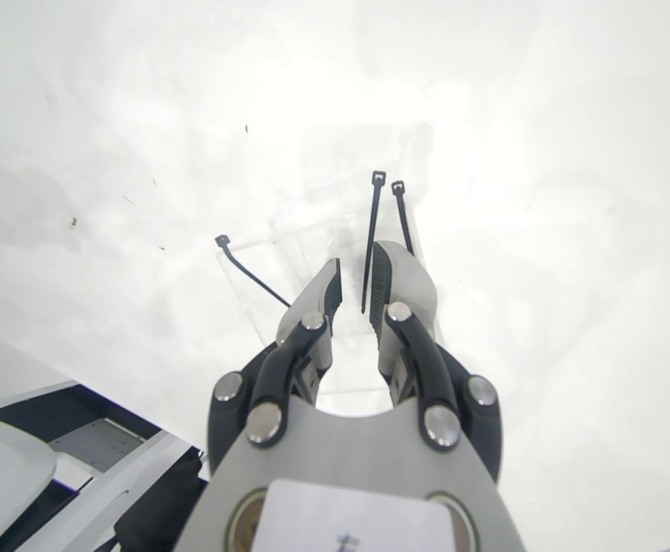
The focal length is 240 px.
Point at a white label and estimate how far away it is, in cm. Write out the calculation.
Pixel: (303, 516)
Edges: (261, 515), (449, 515)
Size in pixels = 449 - 261 = 188 px
Physical size: about 3.6 cm
Depth = focal length * physical size / size in pixels = 240 * 3.6 / 188 = 4.6 cm
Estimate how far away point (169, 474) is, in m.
0.697
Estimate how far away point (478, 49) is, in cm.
9.9
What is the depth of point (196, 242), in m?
0.162
